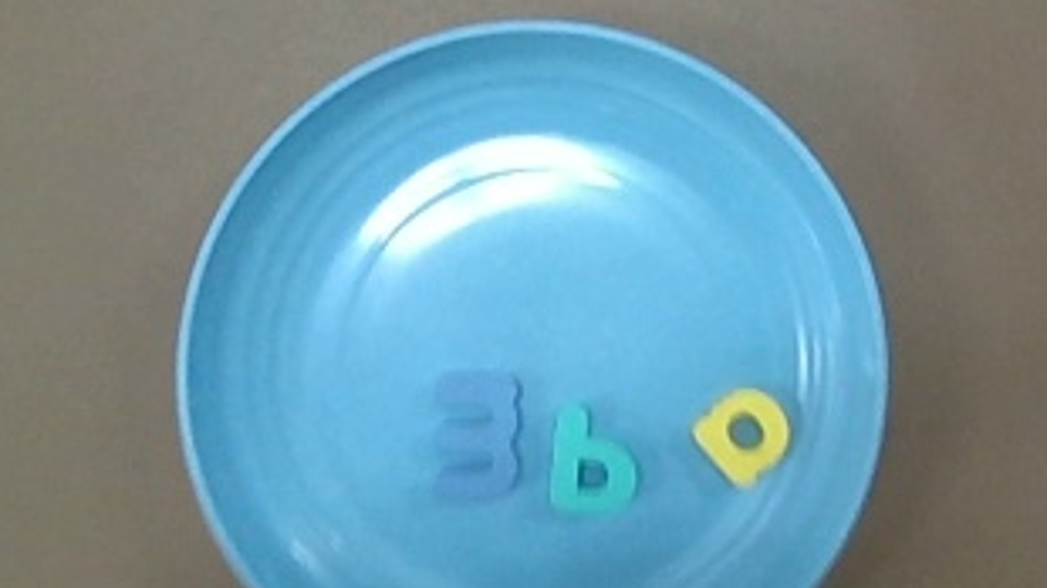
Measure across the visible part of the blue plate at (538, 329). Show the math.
True size ~ 19.7 cm
Opposite edges: (180, 376), (886, 376)
Size in the image = 886 - 180 = 706 px
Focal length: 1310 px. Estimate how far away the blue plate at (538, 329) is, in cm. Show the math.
Depth = focal length * true size / size in the image = 1310 * 19.7 / 706 = 36.6 cm
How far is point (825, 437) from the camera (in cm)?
38.1
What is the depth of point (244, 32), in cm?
38.4
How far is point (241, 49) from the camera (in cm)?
38.4
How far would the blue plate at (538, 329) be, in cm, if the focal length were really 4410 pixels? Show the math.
Depth = focal length * true size / size in the image = 4410 * 19.7 / 706 = 123.1 cm
